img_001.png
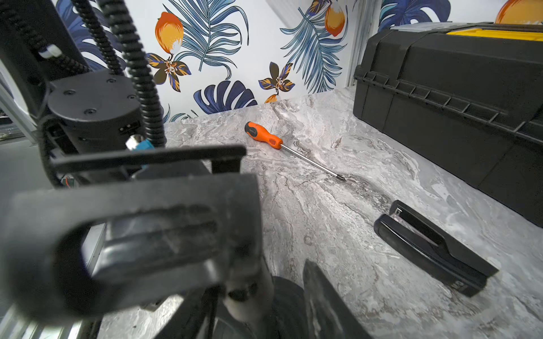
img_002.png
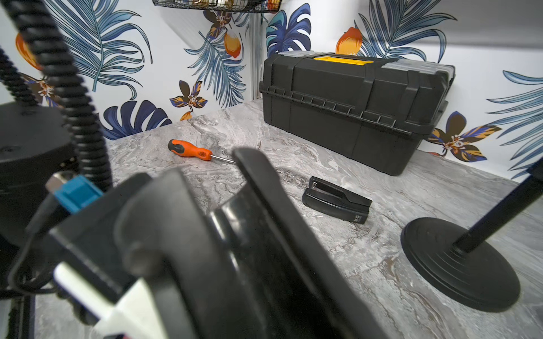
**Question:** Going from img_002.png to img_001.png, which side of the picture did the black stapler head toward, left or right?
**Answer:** right

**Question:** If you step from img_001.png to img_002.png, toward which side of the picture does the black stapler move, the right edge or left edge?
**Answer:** left edge

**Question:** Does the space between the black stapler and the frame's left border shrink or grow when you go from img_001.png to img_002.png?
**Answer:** shrink

